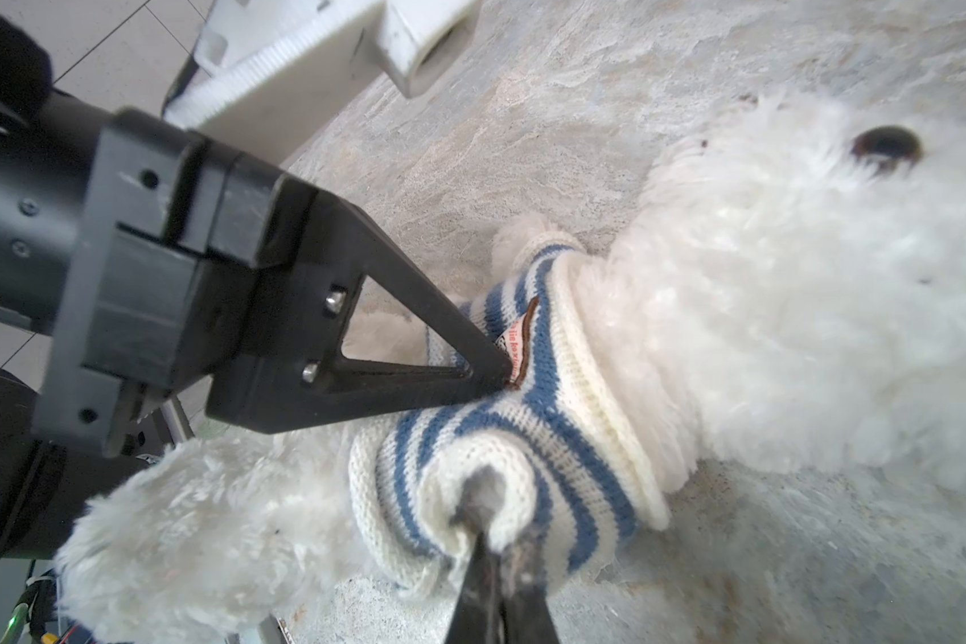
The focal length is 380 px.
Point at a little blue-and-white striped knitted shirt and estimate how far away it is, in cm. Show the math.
Position in the image: (548, 433)
Opposite edges: (350, 476), (610, 392)
Apparent size = √((610 − 350)² + (476 − 392)²) = 273 px
True size ≈ 8.1 cm
Depth = focal length × true size ÷ apparent size = 380 × 8.1 ÷ 273 = 11.3 cm
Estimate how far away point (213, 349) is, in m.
0.090
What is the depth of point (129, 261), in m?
0.072
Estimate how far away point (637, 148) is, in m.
0.267
